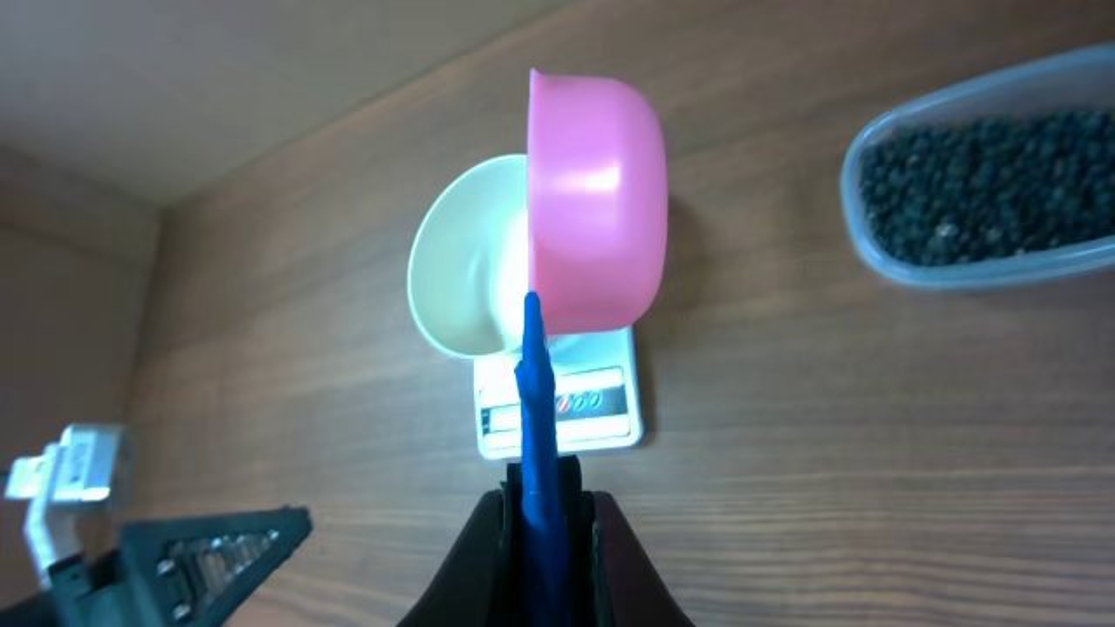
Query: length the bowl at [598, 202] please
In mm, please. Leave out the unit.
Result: 64
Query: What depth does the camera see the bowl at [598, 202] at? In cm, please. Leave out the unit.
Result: 13
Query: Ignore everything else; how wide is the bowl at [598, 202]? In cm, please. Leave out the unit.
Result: 3
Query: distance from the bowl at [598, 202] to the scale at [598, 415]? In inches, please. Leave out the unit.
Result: 13
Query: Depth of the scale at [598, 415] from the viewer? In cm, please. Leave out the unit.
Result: 45
